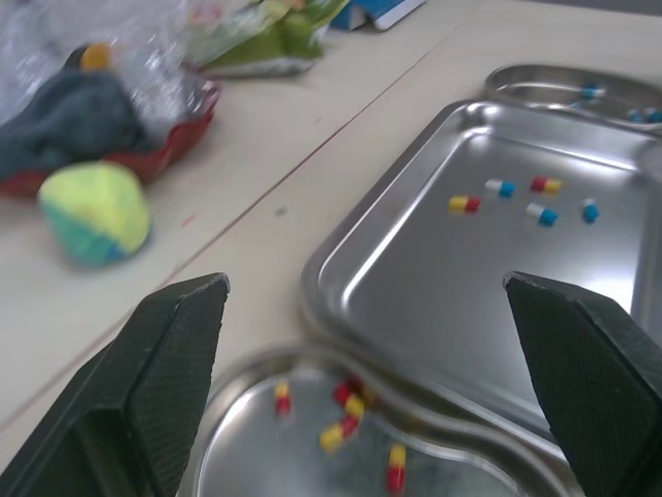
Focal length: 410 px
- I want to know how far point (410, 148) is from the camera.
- About 33.3 centimetres
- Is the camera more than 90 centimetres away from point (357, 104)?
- No
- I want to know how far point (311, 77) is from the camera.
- About 48.3 centimetres
